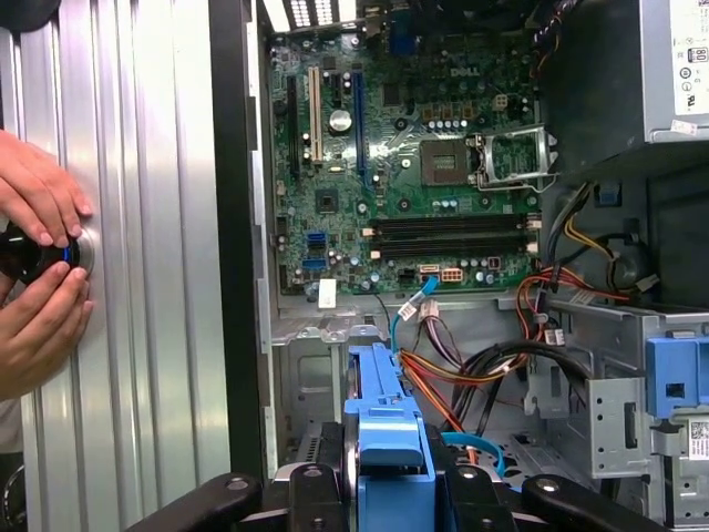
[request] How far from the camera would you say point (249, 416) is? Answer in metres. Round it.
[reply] The camera is 0.26 metres from point (249, 416).
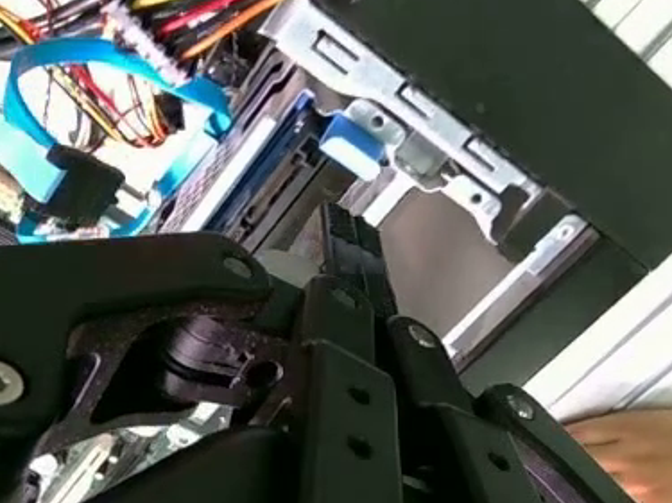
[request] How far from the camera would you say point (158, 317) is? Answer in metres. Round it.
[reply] The camera is 0.10 metres from point (158, 317).
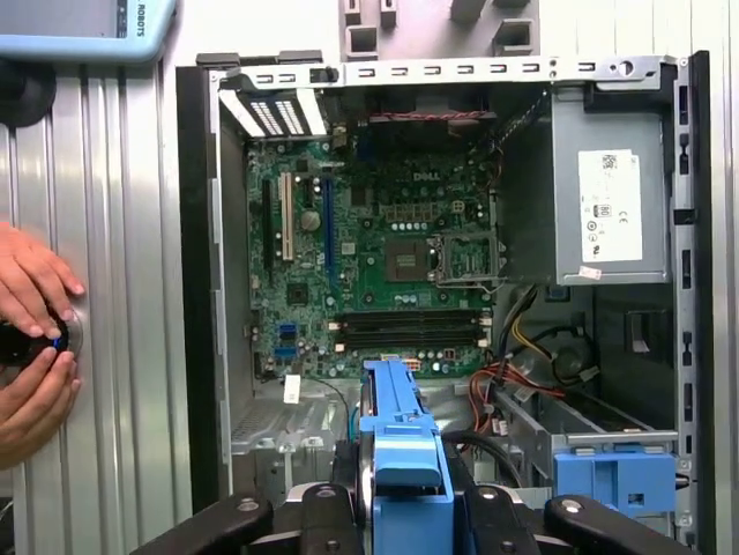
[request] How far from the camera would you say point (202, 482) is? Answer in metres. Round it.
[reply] The camera is 0.31 metres from point (202, 482).
